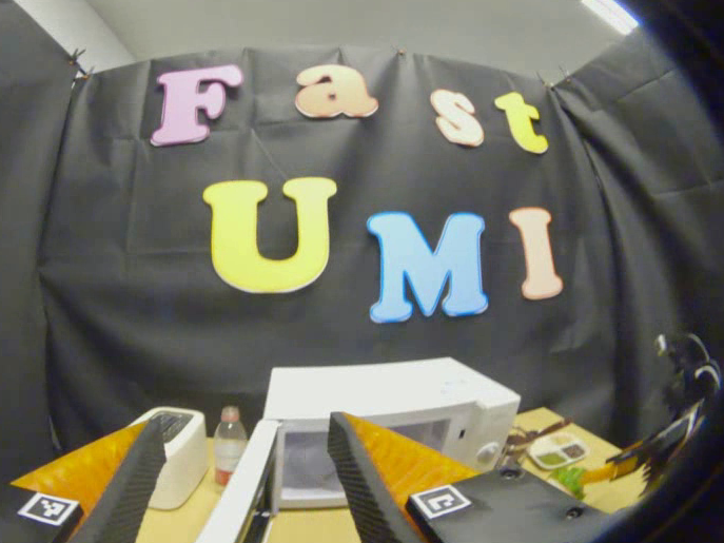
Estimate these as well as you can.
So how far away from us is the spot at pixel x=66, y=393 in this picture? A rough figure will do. About 25 inches.
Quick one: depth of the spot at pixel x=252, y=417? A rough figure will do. About 30 inches.
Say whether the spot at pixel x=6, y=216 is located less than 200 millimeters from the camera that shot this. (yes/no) No.
